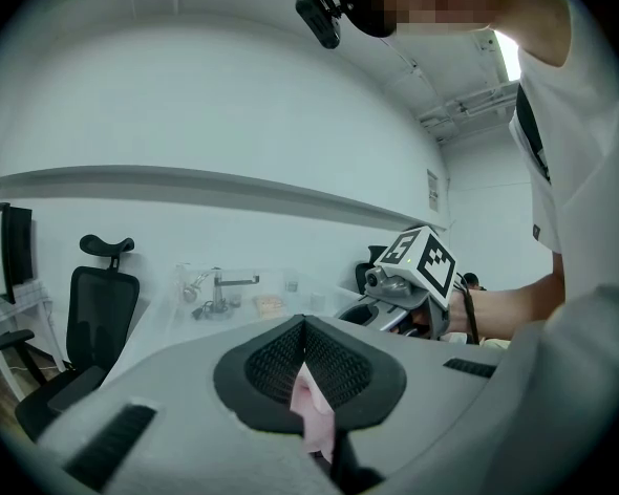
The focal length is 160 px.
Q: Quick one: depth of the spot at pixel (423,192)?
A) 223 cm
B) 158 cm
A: B
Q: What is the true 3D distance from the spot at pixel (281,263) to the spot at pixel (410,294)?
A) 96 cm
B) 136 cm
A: A
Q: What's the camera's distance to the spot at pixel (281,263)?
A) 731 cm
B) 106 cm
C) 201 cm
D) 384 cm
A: B
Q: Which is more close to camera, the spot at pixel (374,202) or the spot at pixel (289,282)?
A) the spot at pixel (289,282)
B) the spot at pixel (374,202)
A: A
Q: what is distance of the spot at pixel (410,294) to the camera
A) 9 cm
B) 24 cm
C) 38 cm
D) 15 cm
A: D
